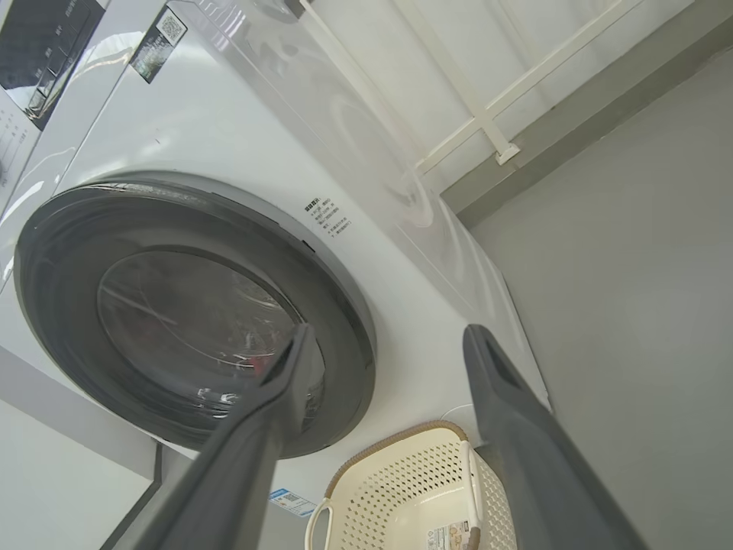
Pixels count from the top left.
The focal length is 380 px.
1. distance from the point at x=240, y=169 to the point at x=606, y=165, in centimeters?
94.2
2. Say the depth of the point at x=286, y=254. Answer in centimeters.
38.6
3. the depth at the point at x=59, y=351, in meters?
0.511
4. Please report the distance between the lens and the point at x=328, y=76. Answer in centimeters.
62.2
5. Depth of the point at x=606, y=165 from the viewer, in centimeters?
95.3
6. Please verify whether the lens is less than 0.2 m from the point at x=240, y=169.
no
